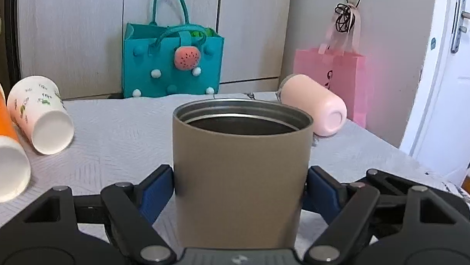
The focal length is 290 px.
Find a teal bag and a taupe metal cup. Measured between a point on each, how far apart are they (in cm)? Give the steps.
Teal bag: at (173, 61), depth ~ 77.0 cm
Taupe metal cup: at (240, 173), depth ~ 11.4 cm
Gap in the image plane ~ 23.0 cm
Depth gap = 77.0 - 11.4 = 65.6 cm
Total distance = sqrt(gap in the image plane**2 + depth gap**2) = sqrt(23.0**2 + 65.6**2) = 69.5 cm
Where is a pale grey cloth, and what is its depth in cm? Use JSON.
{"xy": [111, 142], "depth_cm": 29.0}
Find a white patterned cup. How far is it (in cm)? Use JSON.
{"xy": [42, 115], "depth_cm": 22.9}
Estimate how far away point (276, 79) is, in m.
1.30
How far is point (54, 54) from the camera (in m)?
0.74
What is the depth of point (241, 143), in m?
0.11
